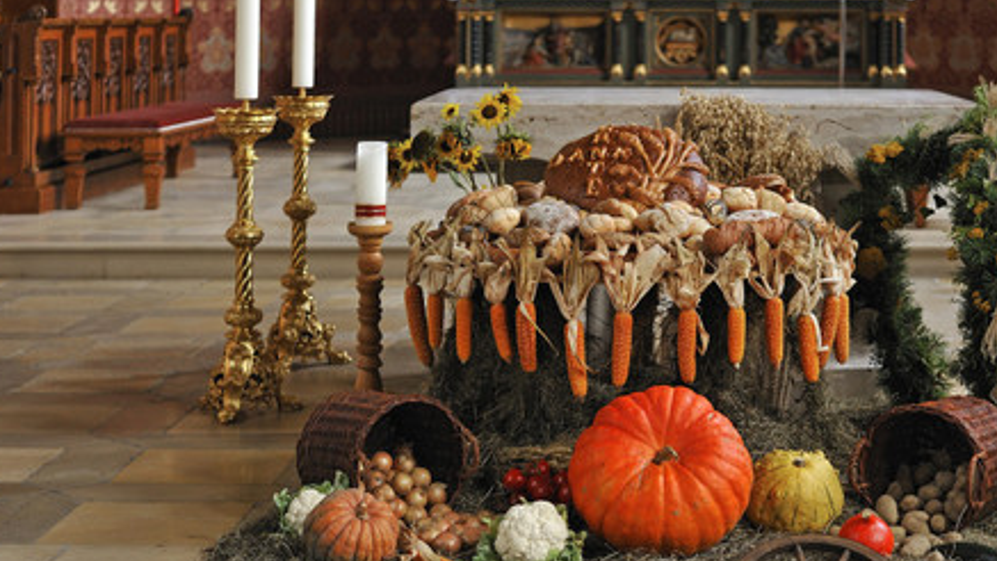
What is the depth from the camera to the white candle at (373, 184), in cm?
532.4
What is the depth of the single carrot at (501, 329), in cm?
497.1
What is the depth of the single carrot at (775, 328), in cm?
499.6
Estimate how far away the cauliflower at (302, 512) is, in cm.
441.4
